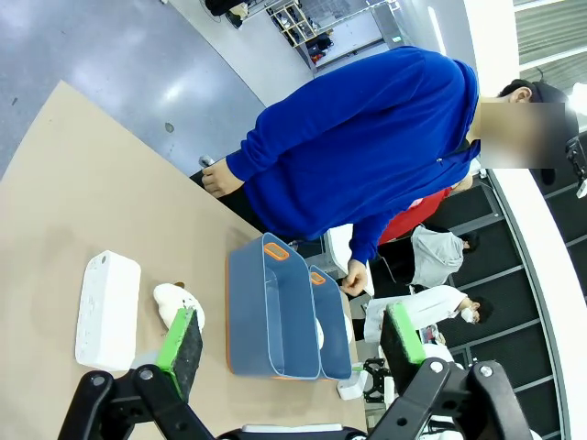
* **point x=520, y=311 camera distance:** 3179 mm
* **depth at point x=229, y=131:** 2536 mm
* **distant one of point x=310, y=406, point x=165, y=15:** Point x=165, y=15
